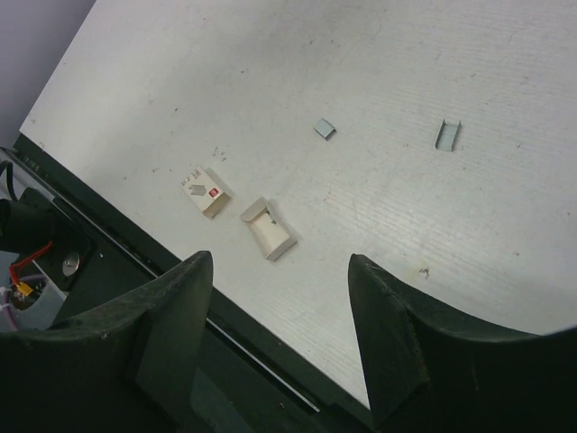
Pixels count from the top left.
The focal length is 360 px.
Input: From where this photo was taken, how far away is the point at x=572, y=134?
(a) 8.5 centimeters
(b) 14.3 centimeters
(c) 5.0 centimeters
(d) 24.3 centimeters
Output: (d) 24.3 centimeters
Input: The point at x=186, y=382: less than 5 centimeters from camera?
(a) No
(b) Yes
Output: (a) No
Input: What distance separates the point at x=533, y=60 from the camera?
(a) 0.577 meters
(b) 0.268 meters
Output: (b) 0.268 meters
